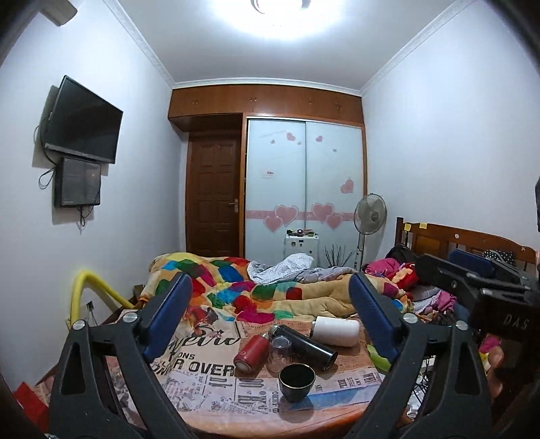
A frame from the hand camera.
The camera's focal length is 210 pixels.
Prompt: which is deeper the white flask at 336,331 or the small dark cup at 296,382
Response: the white flask

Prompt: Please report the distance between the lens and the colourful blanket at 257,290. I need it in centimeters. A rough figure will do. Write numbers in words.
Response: one hundred five centimetres

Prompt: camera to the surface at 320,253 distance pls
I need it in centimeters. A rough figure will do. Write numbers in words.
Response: two hundred forty-four centimetres

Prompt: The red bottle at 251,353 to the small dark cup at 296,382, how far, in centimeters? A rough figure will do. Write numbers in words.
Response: fourteen centimetres

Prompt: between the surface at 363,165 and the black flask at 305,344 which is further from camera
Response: the surface at 363,165

